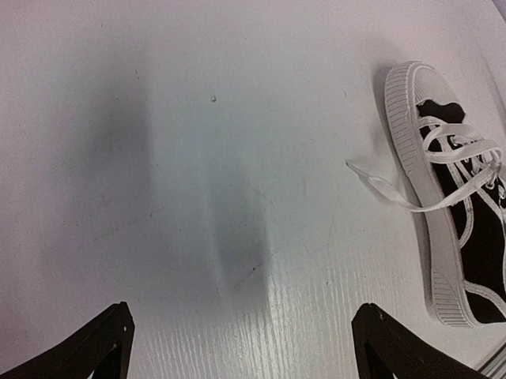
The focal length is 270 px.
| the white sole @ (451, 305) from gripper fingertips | 188 mm |
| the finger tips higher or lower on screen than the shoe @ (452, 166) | lower |
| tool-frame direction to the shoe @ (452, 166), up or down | up |
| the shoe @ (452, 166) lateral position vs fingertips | 150 mm right |
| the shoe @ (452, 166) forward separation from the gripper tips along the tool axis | 85 mm |
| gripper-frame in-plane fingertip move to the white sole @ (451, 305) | 168 mm right, then 73 mm down |
